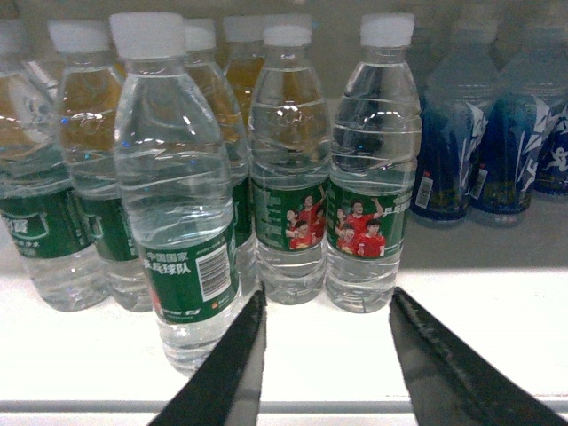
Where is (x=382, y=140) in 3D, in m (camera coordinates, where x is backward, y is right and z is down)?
(-0.228, 0.060, -0.052)

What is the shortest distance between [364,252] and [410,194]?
0.05 m

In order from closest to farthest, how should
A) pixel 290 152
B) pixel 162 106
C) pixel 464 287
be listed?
pixel 162 106 < pixel 290 152 < pixel 464 287

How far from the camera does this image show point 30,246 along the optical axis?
273mm

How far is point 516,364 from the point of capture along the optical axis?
0.26m

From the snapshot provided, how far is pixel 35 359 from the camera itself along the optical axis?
273mm

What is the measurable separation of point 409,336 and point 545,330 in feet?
0.91

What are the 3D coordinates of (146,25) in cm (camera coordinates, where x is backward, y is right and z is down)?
(-15.7, -6.3, -8.7)

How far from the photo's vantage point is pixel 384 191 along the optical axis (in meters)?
0.24

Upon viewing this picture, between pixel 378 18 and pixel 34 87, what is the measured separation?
229mm

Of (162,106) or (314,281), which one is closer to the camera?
(162,106)

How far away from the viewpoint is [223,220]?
201mm

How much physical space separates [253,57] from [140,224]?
0.560 ft

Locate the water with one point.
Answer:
(177, 205)

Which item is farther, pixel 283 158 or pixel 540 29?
pixel 540 29

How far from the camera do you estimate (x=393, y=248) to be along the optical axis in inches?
10.63

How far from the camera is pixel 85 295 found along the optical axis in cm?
31.1

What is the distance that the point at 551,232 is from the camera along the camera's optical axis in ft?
1.34
